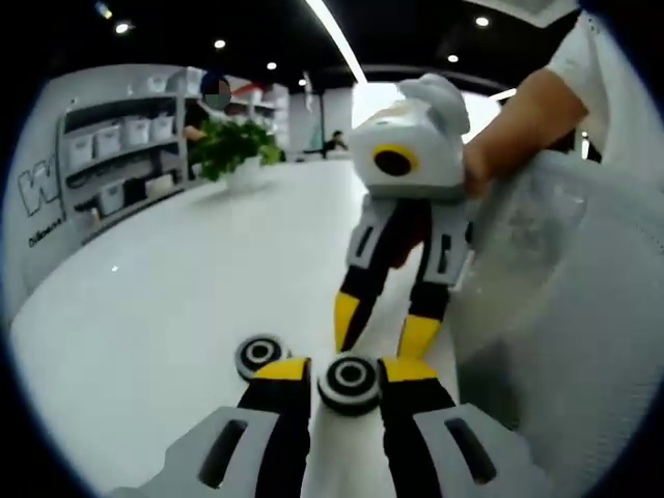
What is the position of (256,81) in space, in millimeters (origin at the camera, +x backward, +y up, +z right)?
(-2990, 3278, -1561)

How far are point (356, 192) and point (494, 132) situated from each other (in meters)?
0.487

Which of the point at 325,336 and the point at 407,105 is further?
the point at 325,336

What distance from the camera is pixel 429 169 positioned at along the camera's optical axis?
0.117m

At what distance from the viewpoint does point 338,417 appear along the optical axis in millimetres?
115

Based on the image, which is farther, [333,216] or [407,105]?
[333,216]

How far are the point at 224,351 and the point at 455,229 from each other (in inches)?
8.03

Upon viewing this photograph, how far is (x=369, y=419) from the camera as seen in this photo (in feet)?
0.369

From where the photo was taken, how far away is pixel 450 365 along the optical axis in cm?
14.3

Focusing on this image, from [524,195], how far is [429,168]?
150mm

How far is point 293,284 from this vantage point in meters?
0.246

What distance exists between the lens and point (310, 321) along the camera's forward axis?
19.6 cm

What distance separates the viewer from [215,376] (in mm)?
136

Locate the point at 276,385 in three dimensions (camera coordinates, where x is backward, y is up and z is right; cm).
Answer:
(-7.7, -5.3, -2.6)

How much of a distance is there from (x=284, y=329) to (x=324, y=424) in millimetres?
96

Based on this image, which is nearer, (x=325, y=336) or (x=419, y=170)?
(x=419, y=170)

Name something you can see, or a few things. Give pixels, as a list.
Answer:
- wall [39, 188]

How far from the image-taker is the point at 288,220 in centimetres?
43.8
